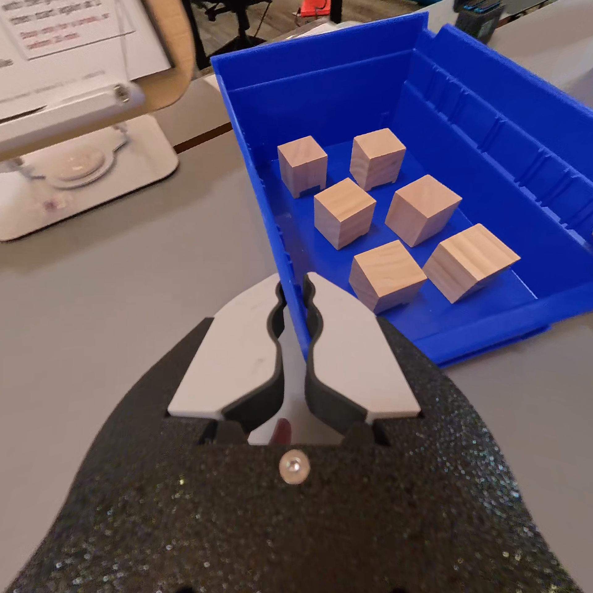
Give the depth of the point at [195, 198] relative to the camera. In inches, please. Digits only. 11.5
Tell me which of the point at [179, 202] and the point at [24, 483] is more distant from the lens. point at [179, 202]
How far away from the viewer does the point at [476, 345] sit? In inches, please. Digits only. 5.4
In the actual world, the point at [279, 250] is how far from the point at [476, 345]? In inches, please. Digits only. 4.8
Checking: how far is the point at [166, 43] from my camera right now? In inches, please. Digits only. 8.3
